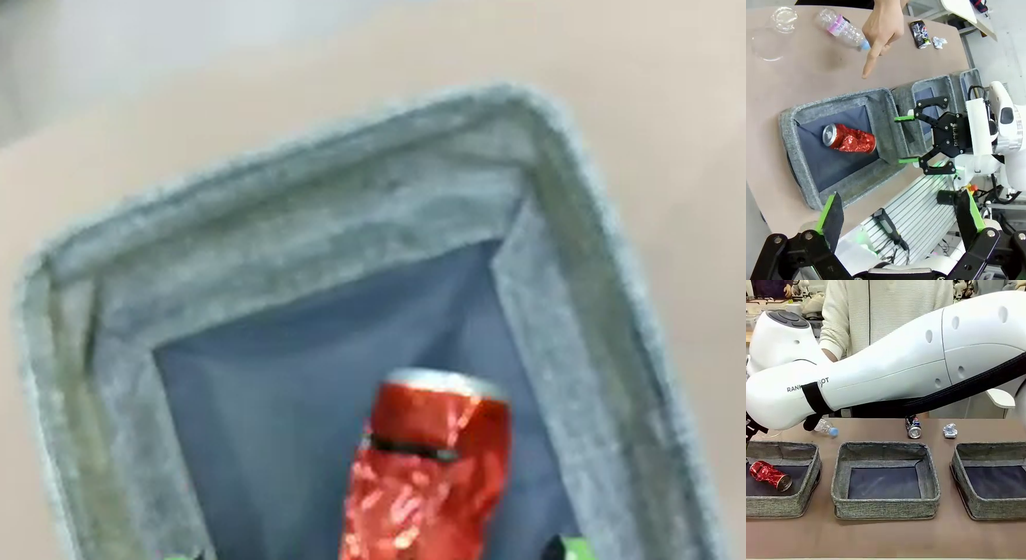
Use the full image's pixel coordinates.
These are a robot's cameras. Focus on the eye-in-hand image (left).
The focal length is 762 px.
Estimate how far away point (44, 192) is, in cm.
36.6
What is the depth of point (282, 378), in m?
0.336
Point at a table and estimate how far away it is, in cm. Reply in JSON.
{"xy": [709, 55], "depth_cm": 34.5}
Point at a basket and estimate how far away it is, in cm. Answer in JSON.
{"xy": [274, 202], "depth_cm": 31.4}
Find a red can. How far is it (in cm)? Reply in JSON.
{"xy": [417, 531], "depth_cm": 28.2}
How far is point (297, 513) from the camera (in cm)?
32.7
